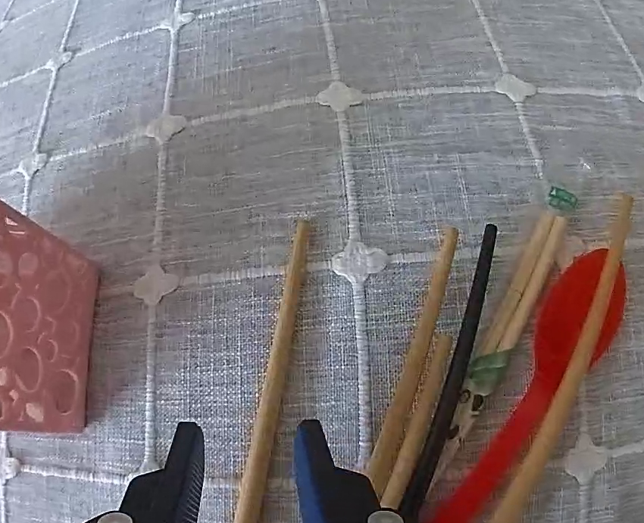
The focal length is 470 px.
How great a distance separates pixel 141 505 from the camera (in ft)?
0.239

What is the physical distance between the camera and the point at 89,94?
0.648ft

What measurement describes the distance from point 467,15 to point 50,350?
21.9 cm

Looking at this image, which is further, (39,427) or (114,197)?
(114,197)

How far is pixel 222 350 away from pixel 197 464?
5.7cm

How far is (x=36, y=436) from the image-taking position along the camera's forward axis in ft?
0.480

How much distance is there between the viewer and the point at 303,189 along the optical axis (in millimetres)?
166

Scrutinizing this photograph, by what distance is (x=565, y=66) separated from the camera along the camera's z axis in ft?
0.563

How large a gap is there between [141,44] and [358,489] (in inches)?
8.59

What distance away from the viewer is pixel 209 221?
0.544 feet

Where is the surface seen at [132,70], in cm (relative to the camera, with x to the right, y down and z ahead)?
(-8.7, -9.5, 19.9)

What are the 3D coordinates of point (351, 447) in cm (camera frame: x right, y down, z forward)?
(1.0, 5.6, 13.4)

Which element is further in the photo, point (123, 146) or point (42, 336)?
point (123, 146)

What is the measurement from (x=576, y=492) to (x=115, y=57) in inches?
10.50

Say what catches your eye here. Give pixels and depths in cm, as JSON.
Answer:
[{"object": "red plastic spoon", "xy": [552, 337], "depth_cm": 13.1}]

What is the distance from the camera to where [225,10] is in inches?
8.03

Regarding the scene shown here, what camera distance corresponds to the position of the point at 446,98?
172 millimetres
